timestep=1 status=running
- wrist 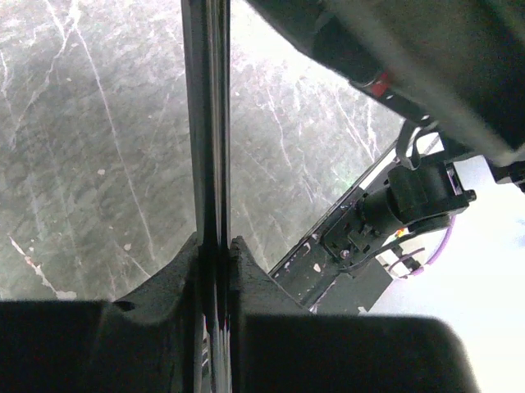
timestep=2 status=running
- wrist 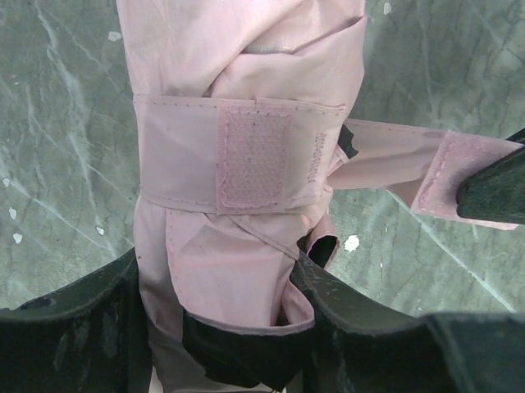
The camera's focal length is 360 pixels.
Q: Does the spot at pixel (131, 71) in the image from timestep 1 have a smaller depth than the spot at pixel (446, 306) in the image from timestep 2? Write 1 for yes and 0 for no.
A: 0
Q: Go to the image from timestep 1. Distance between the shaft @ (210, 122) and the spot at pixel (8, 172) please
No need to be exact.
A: ~39 centimeters.
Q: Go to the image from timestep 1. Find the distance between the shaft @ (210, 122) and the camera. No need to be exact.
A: ~8 centimeters.
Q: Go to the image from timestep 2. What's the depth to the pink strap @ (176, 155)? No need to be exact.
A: ~9 centimeters.
